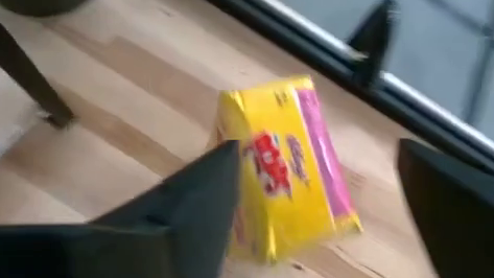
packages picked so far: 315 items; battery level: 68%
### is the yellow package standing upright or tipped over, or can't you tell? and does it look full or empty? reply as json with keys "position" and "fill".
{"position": "can't tell", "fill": "full"}

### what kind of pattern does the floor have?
it has wood-grain planks in light and slightly darker tan shades.

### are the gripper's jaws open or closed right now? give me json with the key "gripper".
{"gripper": "open"}

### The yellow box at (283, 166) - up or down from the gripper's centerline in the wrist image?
Down, as the camera sees it.

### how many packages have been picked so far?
315 items have been picked so far.

